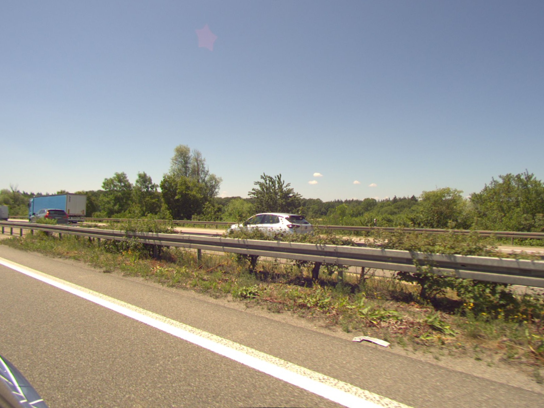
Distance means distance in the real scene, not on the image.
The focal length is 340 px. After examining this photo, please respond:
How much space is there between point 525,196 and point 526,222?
197cm

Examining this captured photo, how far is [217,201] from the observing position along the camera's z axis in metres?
56.3

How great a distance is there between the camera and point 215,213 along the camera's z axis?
4498 centimetres

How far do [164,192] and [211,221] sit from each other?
863 centimetres

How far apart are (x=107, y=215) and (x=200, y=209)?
27733mm

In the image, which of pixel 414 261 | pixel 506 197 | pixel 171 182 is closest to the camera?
pixel 414 261

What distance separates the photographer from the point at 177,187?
46.9 m

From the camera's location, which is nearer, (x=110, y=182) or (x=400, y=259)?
(x=400, y=259)

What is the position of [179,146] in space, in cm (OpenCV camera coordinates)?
(-1449, -870, 5329)

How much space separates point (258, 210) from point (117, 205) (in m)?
34.0

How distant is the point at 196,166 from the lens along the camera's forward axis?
52.5 m

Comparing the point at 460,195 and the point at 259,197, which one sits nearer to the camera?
the point at 460,195

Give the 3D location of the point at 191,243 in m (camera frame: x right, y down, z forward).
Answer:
(-1.93, 0.91, 8.16)

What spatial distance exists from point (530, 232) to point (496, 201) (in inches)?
178

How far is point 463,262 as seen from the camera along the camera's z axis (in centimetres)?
434

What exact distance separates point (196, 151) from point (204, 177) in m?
4.08

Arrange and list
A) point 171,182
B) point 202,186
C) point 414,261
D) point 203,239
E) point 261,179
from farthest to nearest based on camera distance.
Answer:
point 202,186 > point 171,182 > point 261,179 > point 203,239 > point 414,261

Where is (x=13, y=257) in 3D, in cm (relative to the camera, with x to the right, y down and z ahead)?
(-830, 166, 1103)

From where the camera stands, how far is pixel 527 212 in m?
21.9

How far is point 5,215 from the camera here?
53.7m

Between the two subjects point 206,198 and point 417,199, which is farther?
point 206,198

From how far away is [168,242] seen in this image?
873cm

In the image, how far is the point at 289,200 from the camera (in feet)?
156
